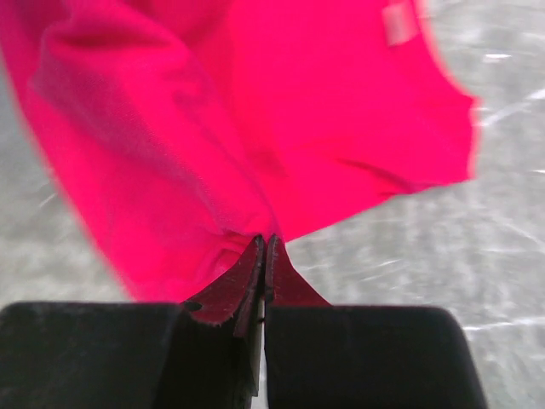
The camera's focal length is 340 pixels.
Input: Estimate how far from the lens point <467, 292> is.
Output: 31 centimetres
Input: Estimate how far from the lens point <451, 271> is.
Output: 30 centimetres
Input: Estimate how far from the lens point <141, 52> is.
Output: 19 centimetres
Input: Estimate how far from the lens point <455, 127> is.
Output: 27 centimetres
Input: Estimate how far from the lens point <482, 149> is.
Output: 28 centimetres
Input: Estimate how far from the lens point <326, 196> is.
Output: 26 centimetres
